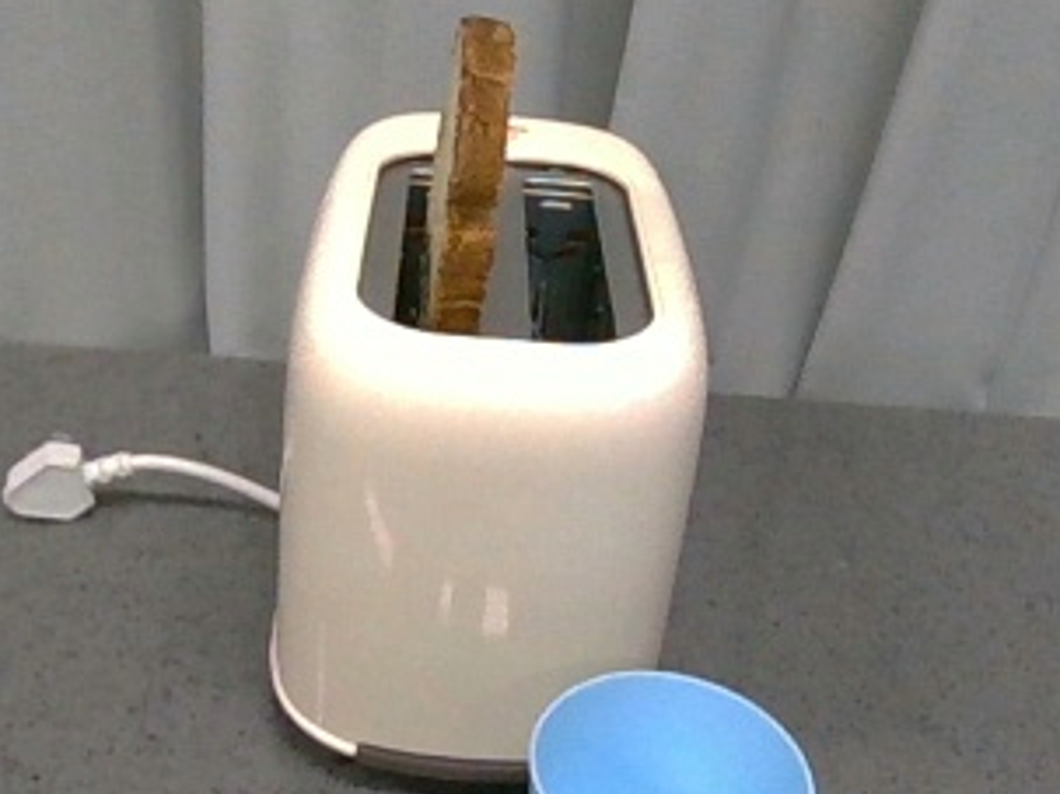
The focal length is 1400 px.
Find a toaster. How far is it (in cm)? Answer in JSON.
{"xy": [488, 484], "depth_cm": 40.6}
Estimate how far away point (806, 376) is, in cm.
71.5
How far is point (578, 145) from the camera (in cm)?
53.1
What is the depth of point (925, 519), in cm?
64.0
